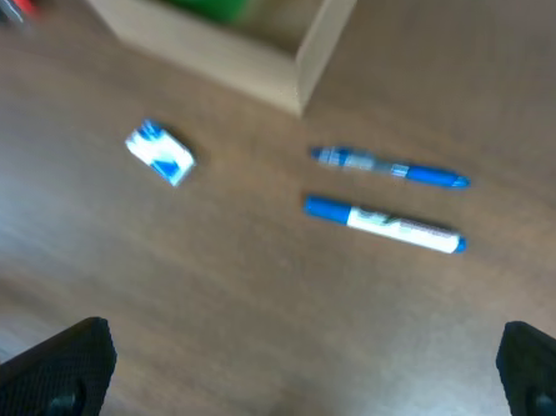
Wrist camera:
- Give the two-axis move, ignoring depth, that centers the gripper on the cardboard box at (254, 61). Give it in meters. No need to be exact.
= left: 0.04 and up: 0.03
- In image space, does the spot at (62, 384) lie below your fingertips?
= yes
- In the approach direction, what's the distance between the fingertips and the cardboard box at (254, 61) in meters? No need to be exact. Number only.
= 0.24
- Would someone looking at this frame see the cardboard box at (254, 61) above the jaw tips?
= yes
